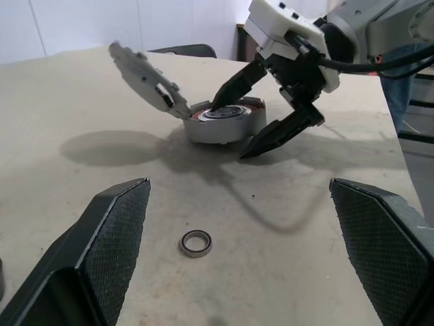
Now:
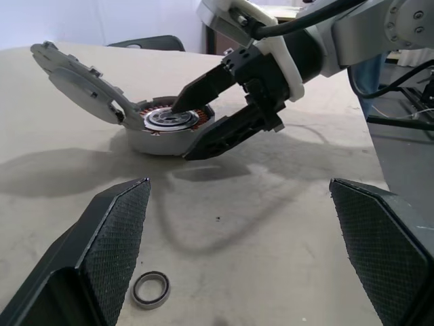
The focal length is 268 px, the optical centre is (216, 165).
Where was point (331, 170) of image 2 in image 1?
[358, 165]
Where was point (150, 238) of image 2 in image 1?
[194, 206]
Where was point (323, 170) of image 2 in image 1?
[350, 164]
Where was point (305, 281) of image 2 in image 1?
[330, 249]
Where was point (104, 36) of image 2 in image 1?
[142, 44]
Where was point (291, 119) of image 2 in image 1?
hidden
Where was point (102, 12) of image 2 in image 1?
[145, 20]
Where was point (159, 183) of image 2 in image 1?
[200, 165]
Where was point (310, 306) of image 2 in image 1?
[334, 268]
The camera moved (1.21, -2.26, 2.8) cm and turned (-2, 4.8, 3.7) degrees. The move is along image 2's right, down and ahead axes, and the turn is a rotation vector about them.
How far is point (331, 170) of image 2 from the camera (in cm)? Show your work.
Same point in image 1: (358, 165)
Lens distortion: small
Without the rotation = (358, 165) rotated by (2, -4.8, -3.7) degrees = (330, 148)
Parallax in y = 148 - 170 = -22 px
Pixels from centre = 148 - 165 = -17 px
Depth = (focal length * move down - pixels from centre * move ahead) / parallax = (268 * (-2.26) - (-17) * 2.8) / (-22) = (-605.68 - (-47.6)) / (-22) = -558.08 / (-22) = 25.4 cm
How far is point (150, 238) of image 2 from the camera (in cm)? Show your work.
Same point in image 1: (194, 206)
Lens distortion: small
Without the rotation = (194, 206) rotated by (2, -4.8, -3.7) degrees = (174, 199)
Parallax in y = 199 - 238 = -39 px
Pixels from centre = 199 - 165 = 34 px
Depth = (focal length * move down - pixels from centre * move ahead) / parallax = (268 * (-2.26) - 34 * 2.8) / (-39) = (-605.68 - 95.2) / (-39) = -700.88 / (-39) = 18.0 cm
